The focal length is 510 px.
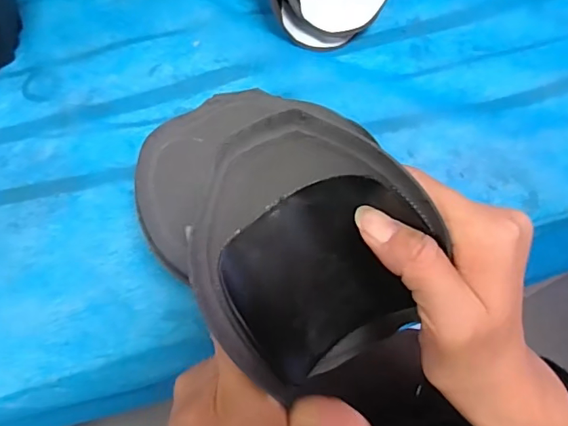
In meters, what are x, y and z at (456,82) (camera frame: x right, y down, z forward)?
(0.137, -0.102, 0.397)

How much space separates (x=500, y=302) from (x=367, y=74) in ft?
0.803

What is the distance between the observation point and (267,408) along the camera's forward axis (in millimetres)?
211

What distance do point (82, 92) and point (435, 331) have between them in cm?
33.3

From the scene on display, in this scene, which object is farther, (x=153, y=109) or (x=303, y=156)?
(x=153, y=109)

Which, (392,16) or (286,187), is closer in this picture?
(286,187)

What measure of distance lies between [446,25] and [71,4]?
1.035 feet

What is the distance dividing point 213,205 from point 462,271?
4.05 inches

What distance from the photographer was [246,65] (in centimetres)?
40.4

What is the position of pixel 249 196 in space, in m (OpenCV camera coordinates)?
(-0.014, -0.007, 0.214)

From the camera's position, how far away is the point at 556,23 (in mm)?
419

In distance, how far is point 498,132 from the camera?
37.4 centimetres

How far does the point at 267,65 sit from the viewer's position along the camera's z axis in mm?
401

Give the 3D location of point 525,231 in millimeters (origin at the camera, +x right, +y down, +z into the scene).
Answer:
(100, 8, 205)

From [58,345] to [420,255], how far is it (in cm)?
24.9

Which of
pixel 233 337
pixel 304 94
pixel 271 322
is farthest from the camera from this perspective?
pixel 304 94

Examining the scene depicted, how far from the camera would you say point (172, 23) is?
43.1cm

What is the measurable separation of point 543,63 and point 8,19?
0.421m

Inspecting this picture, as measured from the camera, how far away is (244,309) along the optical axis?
211mm

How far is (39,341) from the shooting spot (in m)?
0.333

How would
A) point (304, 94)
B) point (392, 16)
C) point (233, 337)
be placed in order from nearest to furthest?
point (233, 337), point (304, 94), point (392, 16)

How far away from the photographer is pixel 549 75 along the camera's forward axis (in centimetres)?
39.6

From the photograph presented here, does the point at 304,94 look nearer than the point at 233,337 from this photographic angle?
No
